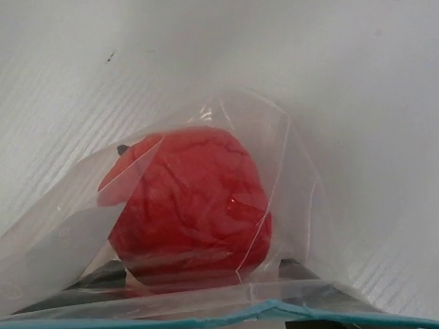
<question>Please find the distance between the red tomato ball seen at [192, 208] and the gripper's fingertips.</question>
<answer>roughly 37 mm</answer>
